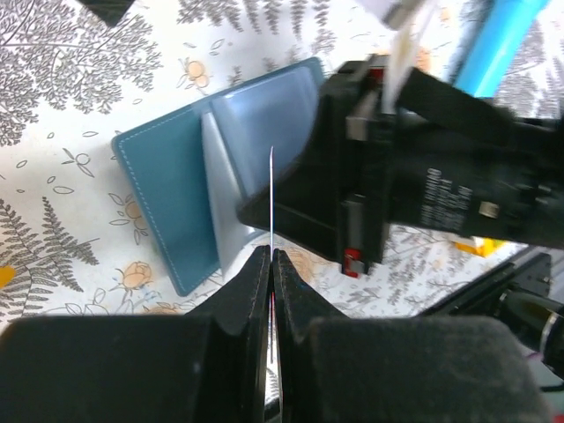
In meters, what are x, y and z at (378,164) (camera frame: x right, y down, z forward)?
(0.042, -0.020, 0.141)

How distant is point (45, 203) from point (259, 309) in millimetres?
171

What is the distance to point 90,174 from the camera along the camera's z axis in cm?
20.1

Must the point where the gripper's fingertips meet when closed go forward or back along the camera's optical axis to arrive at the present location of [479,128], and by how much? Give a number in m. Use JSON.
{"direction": "back", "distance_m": 0.019}

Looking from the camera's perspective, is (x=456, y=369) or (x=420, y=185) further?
(x=420, y=185)

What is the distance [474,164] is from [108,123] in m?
0.191

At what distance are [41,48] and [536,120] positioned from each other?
0.779 feet

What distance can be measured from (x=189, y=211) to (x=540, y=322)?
39.5cm

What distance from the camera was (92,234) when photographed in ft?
0.682

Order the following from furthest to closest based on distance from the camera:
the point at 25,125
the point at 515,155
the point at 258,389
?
the point at 25,125 > the point at 515,155 > the point at 258,389

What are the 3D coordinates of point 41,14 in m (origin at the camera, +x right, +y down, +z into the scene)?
(-0.121, -0.103, 0.176)

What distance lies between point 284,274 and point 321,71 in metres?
0.183

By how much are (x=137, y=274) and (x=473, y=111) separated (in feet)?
0.675

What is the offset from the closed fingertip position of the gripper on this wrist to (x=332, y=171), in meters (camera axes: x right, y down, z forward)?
(0.031, -0.040, 0.024)

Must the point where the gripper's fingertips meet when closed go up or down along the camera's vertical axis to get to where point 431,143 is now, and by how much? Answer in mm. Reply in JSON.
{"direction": "up", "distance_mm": 49}

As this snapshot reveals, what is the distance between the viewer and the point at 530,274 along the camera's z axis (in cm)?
43.8

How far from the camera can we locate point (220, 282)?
0.253 meters

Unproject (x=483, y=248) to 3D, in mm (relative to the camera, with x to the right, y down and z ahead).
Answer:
(203, 33, 335)

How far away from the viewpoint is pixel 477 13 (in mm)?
311

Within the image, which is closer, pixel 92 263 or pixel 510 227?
pixel 510 227

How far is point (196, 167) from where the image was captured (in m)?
0.210

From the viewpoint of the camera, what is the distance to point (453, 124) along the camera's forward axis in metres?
0.132

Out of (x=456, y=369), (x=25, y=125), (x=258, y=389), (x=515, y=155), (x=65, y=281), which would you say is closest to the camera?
(x=456, y=369)

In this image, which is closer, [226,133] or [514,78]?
[226,133]

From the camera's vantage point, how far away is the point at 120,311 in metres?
0.225

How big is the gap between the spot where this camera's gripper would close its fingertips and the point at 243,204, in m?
0.095

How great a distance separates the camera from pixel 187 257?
0.715ft
